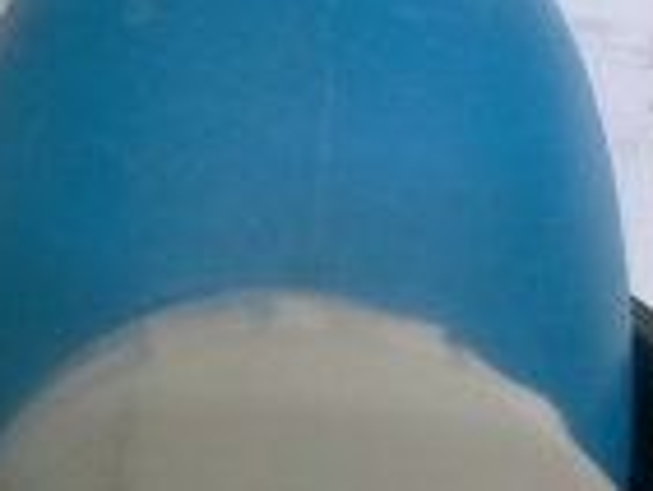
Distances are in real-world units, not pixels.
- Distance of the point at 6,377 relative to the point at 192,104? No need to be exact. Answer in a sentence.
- I get 23 mm.
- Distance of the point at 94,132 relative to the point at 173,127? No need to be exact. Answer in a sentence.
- I get 6 mm.
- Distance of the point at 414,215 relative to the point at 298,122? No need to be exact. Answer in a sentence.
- I get 10 mm.
